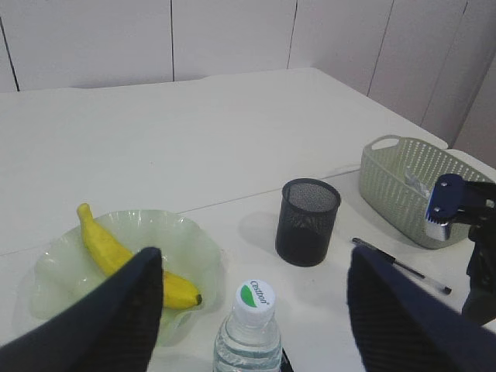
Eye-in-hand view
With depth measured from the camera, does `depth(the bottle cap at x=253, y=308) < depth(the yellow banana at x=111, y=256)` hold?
yes
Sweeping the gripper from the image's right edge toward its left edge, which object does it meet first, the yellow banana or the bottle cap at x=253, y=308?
the bottle cap
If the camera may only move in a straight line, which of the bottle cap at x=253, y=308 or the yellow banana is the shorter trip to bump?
the bottle cap
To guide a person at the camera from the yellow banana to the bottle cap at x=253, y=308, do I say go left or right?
right
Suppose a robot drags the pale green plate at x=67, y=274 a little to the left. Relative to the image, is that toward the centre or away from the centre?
away from the centre
